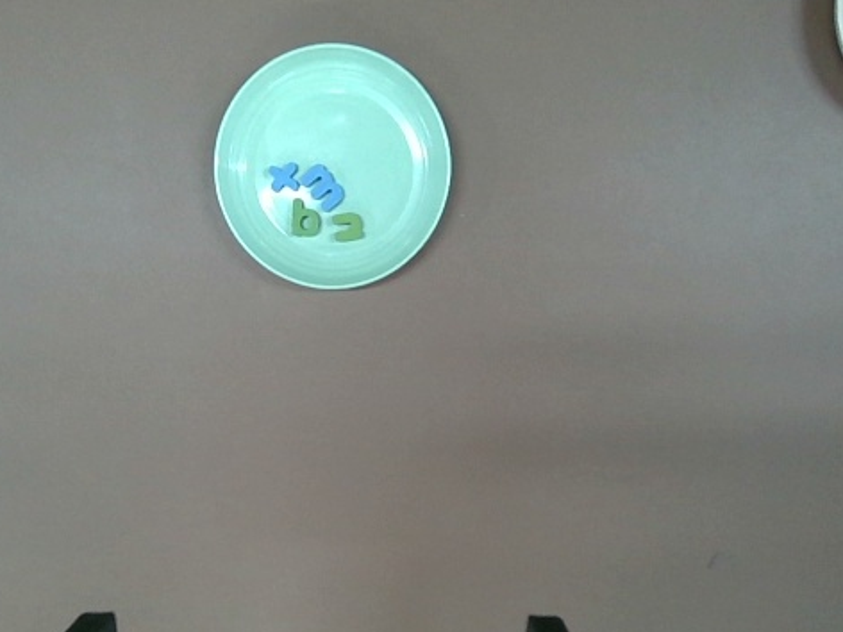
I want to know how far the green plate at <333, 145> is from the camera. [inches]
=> about 23.5 in
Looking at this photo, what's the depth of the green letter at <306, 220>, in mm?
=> about 607 mm
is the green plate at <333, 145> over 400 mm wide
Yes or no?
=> no
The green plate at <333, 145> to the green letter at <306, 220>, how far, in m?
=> about 0.068 m
